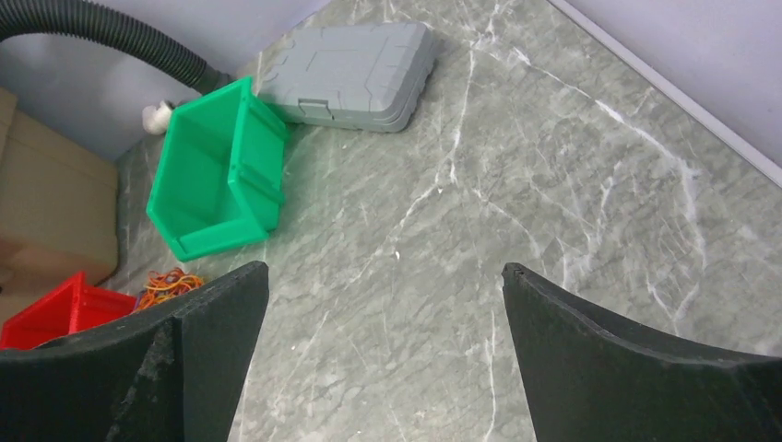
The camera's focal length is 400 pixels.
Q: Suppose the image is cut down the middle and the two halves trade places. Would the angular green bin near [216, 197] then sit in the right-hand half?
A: yes
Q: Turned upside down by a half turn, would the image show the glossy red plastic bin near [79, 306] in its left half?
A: no
